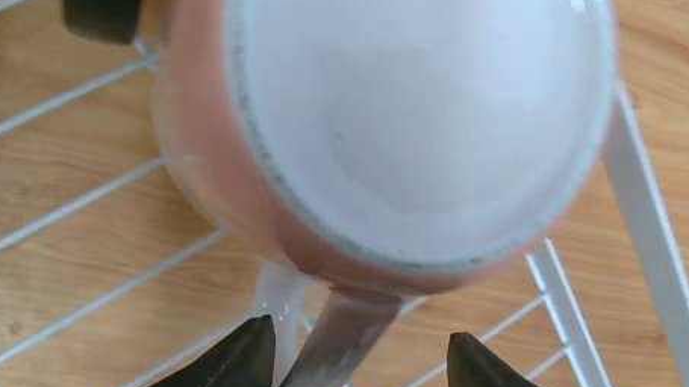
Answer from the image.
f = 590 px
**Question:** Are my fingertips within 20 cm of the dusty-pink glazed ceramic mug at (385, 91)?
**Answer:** Yes

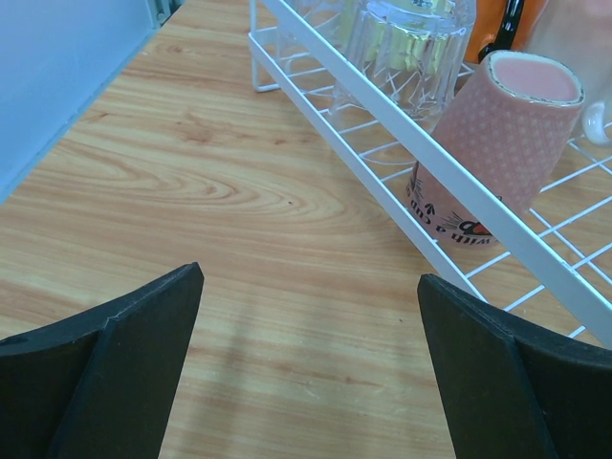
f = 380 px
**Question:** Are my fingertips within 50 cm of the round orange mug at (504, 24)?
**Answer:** Yes

